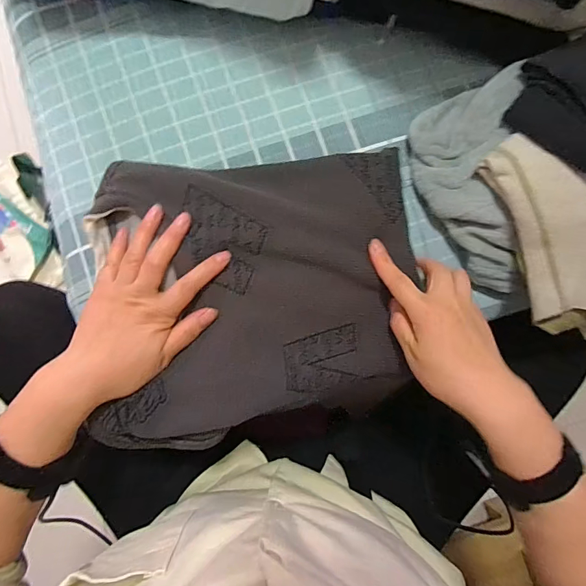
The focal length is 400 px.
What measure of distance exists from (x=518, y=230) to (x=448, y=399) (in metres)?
0.182

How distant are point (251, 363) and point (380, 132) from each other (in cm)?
29.4

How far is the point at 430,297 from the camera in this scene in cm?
35.1

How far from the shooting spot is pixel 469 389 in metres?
0.316

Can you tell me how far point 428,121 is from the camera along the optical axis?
0.432m

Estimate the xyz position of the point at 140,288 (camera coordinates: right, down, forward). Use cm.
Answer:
(-13.3, -0.4, 35.0)

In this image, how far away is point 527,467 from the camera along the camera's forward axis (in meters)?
0.303

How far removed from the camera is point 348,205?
367 mm

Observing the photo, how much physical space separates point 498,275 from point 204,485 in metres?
0.397

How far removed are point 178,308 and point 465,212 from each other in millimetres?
298

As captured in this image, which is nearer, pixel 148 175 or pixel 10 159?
pixel 148 175

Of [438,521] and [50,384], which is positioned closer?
[50,384]

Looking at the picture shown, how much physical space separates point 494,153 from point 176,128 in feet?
1.082

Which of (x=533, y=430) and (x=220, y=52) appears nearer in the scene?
(x=533, y=430)

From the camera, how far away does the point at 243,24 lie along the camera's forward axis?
1.496 ft

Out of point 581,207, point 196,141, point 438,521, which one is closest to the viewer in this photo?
point 581,207

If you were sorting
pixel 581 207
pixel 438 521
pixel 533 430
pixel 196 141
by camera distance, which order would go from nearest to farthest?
pixel 533 430, pixel 581 207, pixel 196 141, pixel 438 521

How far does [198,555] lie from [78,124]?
0.444 m

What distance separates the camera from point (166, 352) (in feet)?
1.157

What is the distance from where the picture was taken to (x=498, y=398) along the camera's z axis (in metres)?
0.306

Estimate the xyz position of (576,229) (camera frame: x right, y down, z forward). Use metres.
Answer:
(0.258, -0.058, 0.364)

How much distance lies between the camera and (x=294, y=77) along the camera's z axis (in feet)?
1.488

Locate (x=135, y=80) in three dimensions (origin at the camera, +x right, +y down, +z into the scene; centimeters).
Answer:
(-17.7, -23.8, 44.9)
